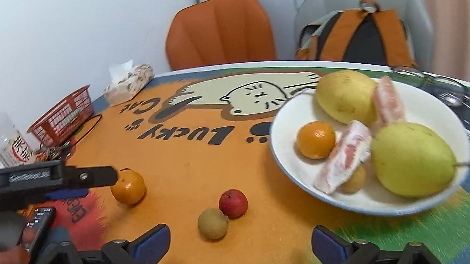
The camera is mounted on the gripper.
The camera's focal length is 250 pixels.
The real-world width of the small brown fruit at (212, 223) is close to 2.8 centimetres.
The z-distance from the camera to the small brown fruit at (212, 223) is 20.7 centimetres.
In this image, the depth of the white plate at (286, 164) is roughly 20.9 centimetres.
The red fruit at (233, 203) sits 21.9 centimetres from the camera.
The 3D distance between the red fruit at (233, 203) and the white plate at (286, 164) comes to 5.8 centimetres.
